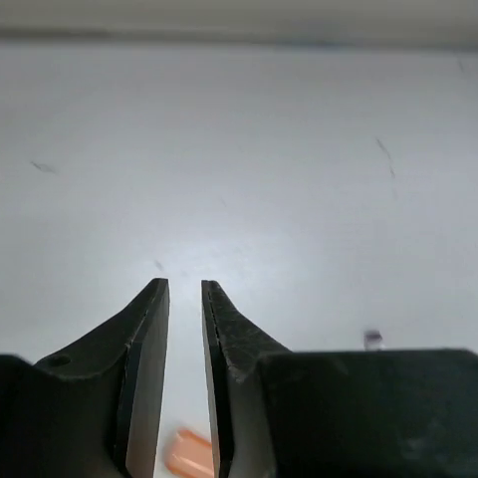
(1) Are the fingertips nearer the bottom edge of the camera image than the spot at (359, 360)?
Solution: No.
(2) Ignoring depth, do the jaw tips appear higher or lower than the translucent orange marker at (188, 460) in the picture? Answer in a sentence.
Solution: The jaw tips are higher in the picture.
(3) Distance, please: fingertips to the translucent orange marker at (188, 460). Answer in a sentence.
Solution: The translucent orange marker at (188, 460) is located 167mm from the end effector's fingertips.
